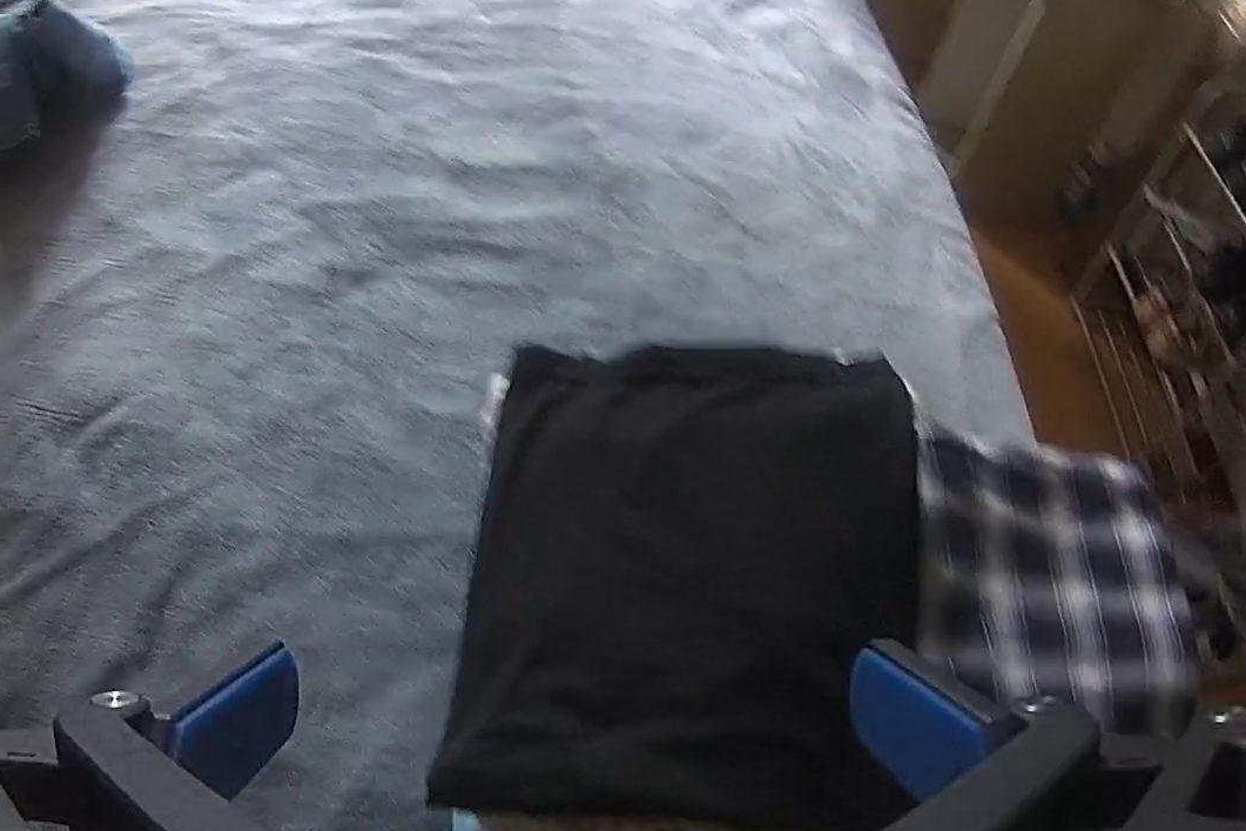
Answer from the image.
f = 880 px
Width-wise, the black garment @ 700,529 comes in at 21.9 cm.
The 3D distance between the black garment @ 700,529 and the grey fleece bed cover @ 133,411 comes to 43.0 cm.
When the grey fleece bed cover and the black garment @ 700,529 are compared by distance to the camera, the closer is the black garment.
